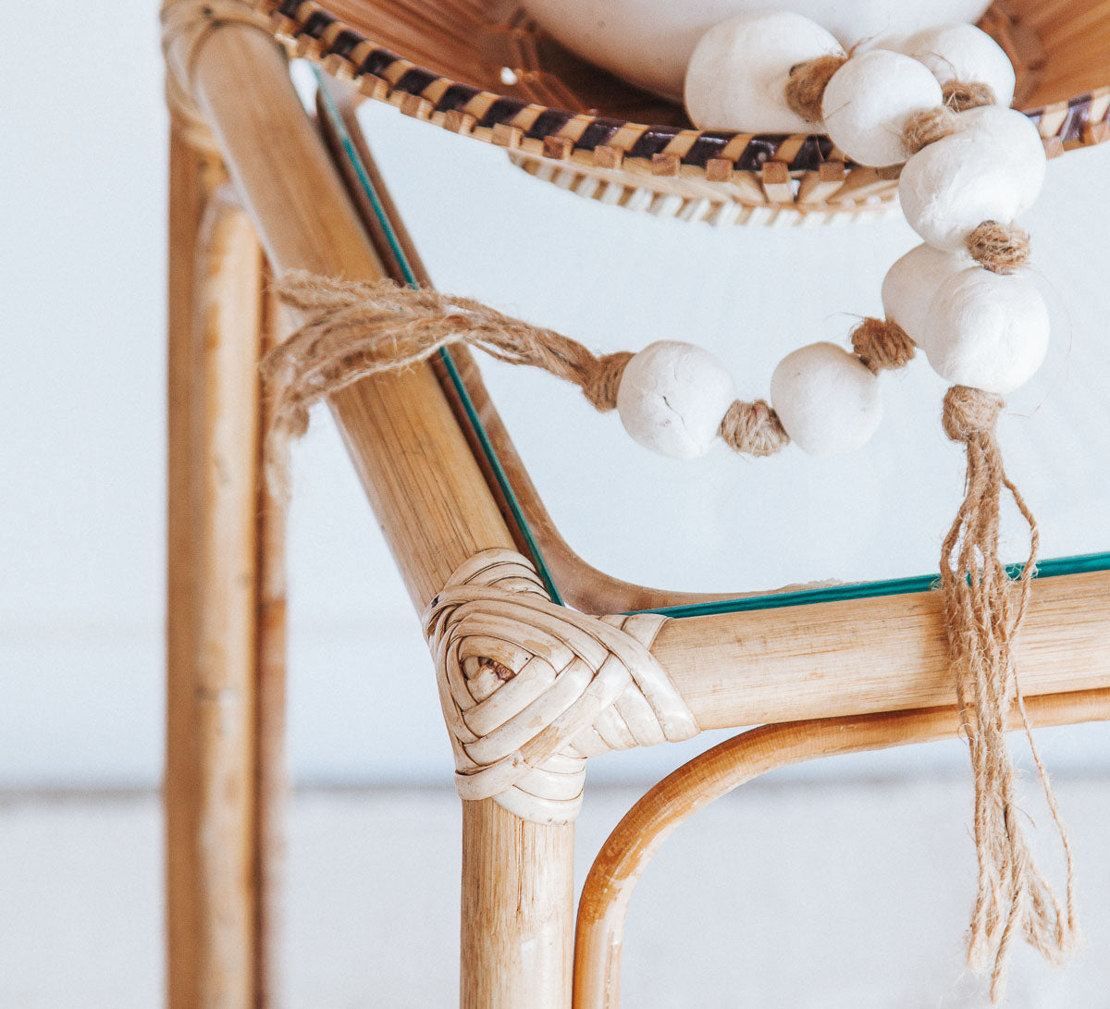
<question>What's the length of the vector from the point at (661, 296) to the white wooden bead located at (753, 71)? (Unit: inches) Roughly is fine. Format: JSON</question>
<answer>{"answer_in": 3}</answer>
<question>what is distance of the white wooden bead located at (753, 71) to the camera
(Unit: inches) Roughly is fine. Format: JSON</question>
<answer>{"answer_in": 13}</answer>
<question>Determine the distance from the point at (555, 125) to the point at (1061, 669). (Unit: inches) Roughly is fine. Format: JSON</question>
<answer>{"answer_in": 6}</answer>
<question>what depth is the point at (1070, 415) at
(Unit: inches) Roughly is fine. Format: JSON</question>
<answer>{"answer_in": 14}</answer>
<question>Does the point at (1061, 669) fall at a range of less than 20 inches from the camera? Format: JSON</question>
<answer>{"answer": true}</answer>
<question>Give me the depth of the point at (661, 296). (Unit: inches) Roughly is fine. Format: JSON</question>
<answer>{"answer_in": 16}</answer>
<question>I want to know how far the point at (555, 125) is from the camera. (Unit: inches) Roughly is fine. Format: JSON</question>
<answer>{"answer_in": 13}</answer>
